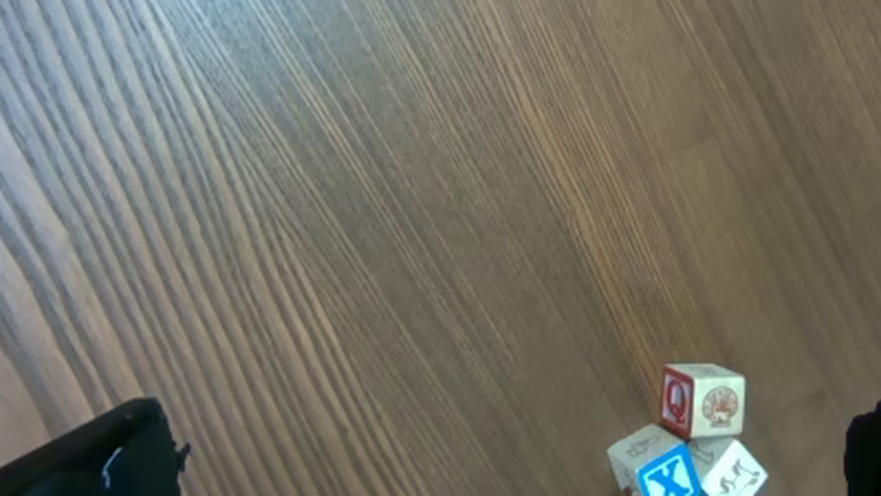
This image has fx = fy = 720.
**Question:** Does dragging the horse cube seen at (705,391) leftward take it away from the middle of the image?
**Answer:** no

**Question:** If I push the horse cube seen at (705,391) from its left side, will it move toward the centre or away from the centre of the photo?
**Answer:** away from the centre

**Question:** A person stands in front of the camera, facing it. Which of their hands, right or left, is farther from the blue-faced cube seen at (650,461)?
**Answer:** right

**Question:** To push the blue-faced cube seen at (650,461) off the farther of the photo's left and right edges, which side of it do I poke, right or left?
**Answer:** right

